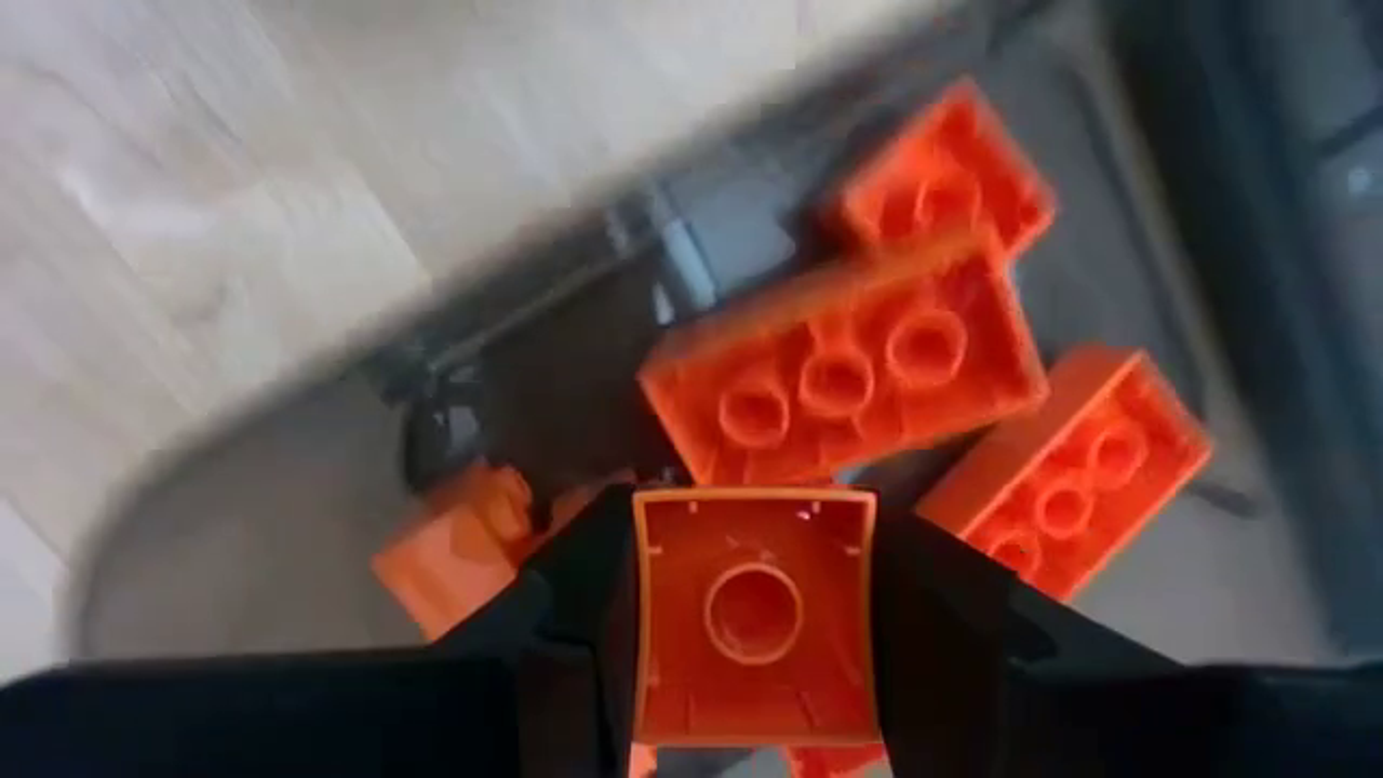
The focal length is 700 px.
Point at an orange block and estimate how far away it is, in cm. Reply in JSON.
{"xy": [1077, 467], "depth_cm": 14.9}
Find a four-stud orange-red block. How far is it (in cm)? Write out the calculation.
Position in the image: (871, 359)
Edges: (665, 427), (1019, 308)
Span in the image = sqrt((1019 - 665)**2 + (427 - 308)**2) = 373 px
Actual span ~ 6.6 cm
Depth = focal length * actual span / span in the image = 700 * 6.6 / 373 = 12.4 cm
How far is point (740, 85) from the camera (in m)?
0.149
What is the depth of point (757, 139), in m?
0.152
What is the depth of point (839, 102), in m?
0.153
